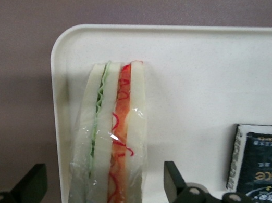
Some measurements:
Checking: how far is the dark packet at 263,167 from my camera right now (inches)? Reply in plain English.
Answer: The camera is separated from the dark packet at 263,167 by 7.7 in.
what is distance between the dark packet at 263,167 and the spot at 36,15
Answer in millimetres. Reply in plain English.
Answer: Going straight from the dark packet at 263,167 to the spot at 36,15 covers 262 mm.
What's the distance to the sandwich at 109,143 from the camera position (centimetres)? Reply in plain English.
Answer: The sandwich at 109,143 sits 12.8 cm from the camera.
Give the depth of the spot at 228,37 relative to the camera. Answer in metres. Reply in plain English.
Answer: The distance between the lens and the spot at 228,37 is 0.192 m.
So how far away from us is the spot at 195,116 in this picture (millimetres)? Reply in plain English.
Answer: The spot at 195,116 is at a depth of 210 mm.
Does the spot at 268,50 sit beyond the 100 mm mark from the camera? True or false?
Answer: True.
